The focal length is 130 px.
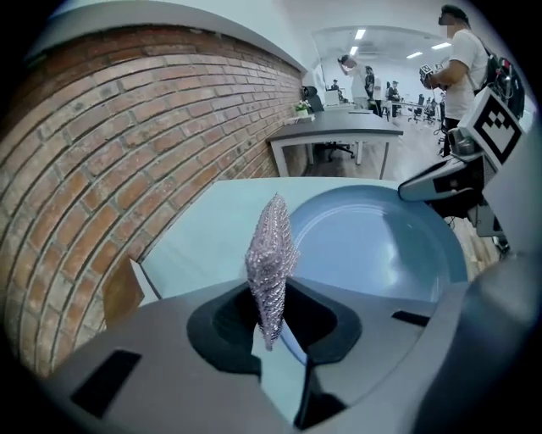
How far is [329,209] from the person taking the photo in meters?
0.201

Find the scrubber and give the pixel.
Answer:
(271, 255)

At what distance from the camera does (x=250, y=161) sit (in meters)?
0.684

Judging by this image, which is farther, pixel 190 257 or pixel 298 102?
pixel 298 102

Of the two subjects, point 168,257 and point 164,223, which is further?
point 164,223

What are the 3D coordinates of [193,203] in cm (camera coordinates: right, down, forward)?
(-26.2, -3.9, 40.8)

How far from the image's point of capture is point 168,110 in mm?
284

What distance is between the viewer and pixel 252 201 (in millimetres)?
308

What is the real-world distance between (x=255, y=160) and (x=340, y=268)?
71.7 centimetres

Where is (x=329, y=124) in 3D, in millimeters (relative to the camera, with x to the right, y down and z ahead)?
(402, -598, 702)

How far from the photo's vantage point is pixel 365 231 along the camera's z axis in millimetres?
160

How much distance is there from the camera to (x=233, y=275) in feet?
0.597

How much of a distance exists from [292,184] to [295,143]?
584mm

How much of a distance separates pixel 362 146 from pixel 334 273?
2841 millimetres

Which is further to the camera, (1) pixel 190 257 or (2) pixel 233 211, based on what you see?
(2) pixel 233 211

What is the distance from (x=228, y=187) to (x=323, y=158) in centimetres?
209.1

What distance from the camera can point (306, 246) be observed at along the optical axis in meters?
0.177

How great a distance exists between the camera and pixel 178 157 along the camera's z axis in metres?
0.355
